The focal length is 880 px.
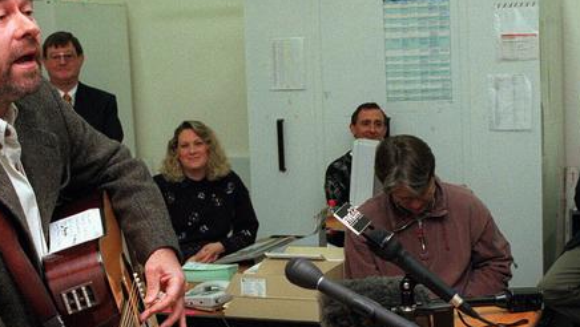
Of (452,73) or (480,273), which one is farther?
(452,73)

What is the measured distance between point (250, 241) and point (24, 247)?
9.27 ft

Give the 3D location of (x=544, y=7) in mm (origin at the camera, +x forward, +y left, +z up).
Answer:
(4603, -1339, 821)

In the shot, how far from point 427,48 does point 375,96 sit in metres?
0.39

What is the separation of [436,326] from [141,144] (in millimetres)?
4140

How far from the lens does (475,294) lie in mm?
2792

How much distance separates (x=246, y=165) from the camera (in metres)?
5.80

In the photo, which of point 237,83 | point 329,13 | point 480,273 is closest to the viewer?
point 480,273

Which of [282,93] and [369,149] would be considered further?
[282,93]

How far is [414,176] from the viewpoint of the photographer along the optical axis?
286cm

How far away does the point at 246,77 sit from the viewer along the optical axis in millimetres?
5279

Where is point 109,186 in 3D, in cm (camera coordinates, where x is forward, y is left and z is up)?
(187, 38, -5)

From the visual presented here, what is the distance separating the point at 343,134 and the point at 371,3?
29.2 inches

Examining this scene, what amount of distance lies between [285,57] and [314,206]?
0.87m

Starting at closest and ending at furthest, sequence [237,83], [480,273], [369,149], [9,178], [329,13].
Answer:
[9,178] < [480,273] < [369,149] < [329,13] < [237,83]

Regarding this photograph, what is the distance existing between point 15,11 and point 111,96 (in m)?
3.59

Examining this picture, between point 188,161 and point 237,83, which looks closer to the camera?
point 188,161

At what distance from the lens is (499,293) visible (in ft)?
8.72

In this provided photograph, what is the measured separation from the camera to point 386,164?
2.95 metres

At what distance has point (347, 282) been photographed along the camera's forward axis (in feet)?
7.70

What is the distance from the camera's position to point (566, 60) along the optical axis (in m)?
5.05

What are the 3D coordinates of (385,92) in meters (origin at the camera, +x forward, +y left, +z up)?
(4.84, -0.52, 0.39)

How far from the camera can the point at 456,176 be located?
15.6 ft
